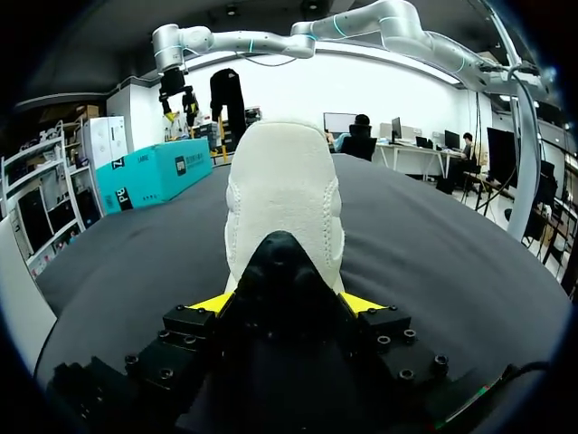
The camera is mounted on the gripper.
Question: Please determine how far apart the surface at 413,169 and the surface at 226,103 are. Give it in meters. Leave out the unit.
Answer: 3.72

Question: How far is the surface at 204,92 located from the surface at 372,268? Give it in meters. Leave out the unit.
Answer: 3.72

Question: Let me know the depth of the surface at 176,318. Give it in meters. Leave out the unit.
Answer: 0.06

